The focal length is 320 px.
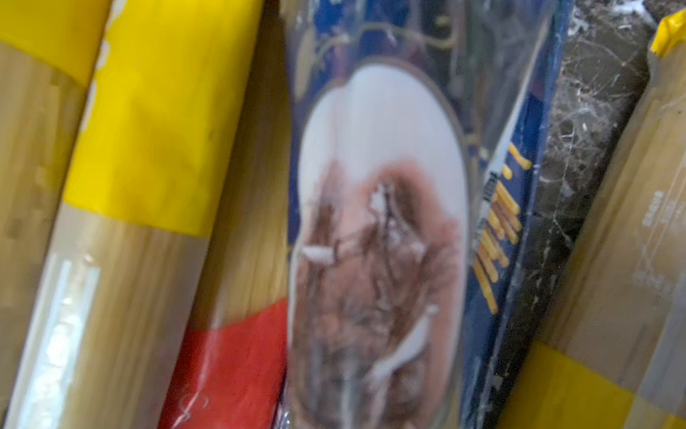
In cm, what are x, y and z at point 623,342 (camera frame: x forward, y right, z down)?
(10.6, 9.9, 4.2)

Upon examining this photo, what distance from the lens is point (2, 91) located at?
8.5 cm

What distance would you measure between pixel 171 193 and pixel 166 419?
0.197ft

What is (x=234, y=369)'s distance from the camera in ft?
0.310

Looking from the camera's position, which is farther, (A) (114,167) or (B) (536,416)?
(B) (536,416)

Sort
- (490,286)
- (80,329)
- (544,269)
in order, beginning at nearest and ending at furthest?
(80,329) → (490,286) → (544,269)

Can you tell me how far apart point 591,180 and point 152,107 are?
166 millimetres

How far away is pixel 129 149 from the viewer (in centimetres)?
8.3

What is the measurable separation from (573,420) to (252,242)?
0.403 ft

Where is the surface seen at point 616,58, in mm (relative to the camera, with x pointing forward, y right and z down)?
(144, 126, -67)

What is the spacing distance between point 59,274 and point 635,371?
174mm

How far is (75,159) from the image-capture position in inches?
3.39

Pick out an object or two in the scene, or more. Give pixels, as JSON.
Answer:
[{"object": "oval label", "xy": [375, 233]}]

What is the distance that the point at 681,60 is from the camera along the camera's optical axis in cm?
12.4

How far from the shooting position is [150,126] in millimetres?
83

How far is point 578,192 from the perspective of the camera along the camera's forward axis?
0.454ft

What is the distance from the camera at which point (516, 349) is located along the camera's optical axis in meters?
0.132

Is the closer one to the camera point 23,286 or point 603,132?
point 23,286
